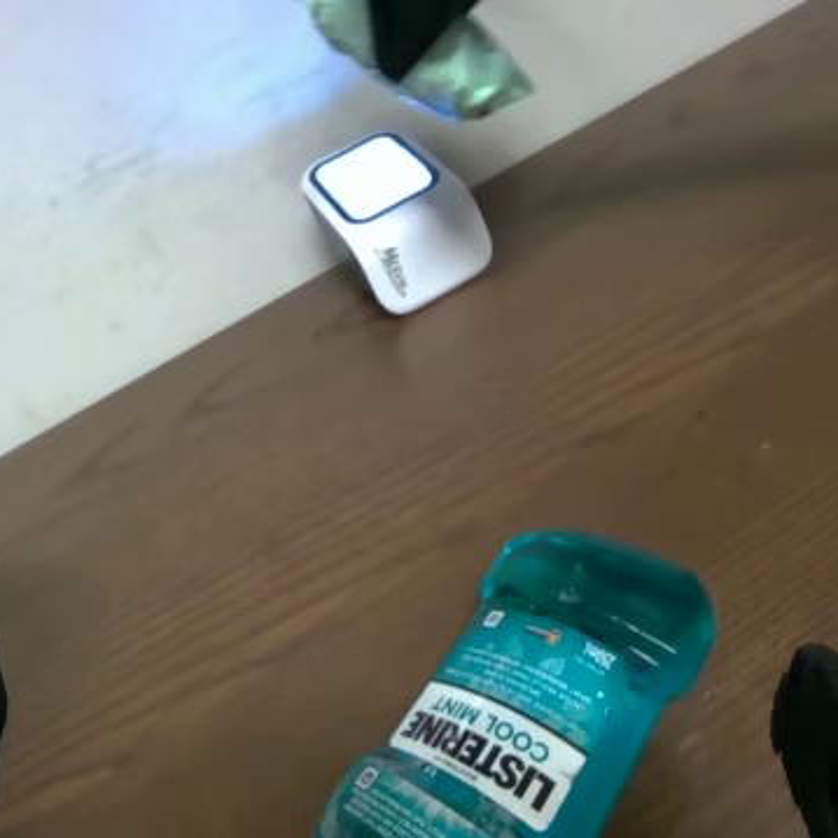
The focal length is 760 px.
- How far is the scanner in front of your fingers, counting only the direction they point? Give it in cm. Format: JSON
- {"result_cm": 42.6}
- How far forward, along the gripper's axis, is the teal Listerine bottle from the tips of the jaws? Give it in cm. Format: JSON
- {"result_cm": 8.8}
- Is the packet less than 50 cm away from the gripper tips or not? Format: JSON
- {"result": true}
